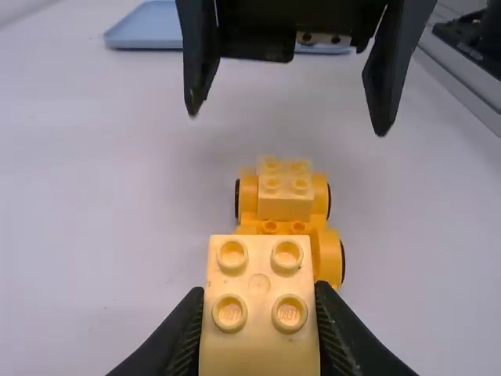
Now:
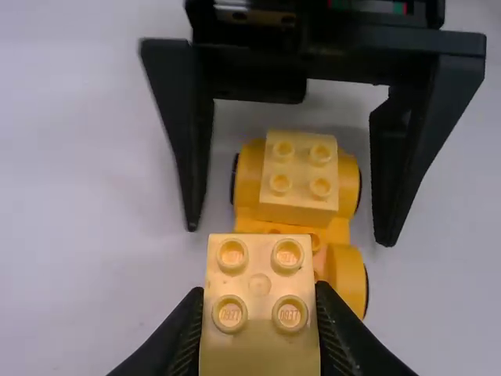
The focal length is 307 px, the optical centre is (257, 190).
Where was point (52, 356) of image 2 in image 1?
[110, 298]
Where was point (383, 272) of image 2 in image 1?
[360, 248]
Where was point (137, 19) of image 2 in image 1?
[173, 99]
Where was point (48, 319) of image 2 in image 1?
[107, 275]
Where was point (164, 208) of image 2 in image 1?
[194, 208]
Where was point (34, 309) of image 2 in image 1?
[97, 269]
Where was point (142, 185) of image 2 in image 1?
[178, 194]
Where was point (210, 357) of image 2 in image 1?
moved
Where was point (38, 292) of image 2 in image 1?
[100, 258]
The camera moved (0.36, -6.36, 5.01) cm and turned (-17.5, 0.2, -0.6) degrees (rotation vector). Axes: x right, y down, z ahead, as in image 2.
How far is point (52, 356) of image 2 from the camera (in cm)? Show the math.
In image 1: (110, 298)
Lens distortion: small
Without the rotation = (110, 298) rotated by (17.5, -0.2, 0.6) degrees = (116, 199)
Shift in y = 199 - 356 = -157 px
Pixels from centre = 199 - 190 = 9 px
Depth = (focal length * move down - pixels from centre * move ahead) / shift = (307 * (-6.36) - 9 * 5.01) / (-157) = (-1952.52 - 45.09) / (-157) = -1997.61 / (-157) = 12.7 cm
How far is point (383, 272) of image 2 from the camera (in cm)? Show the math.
In image 1: (360, 248)
Lens distortion: small
Without the rotation = (360, 248) rotated by (17.5, -0.2, 0.6) degrees = (358, 154)
Shift in y = 154 - 272 = -118 px
Pixels from centre = 154 - 190 = -36 px
Depth = (focal length * move down - pixels from centre * move ahead) / shift = (307 * (-6.36) - (-36) * 5.01) / (-118) = (-1952.52 - (-180.36)) / (-118) = -1772.16 / (-118) = 15.0 cm
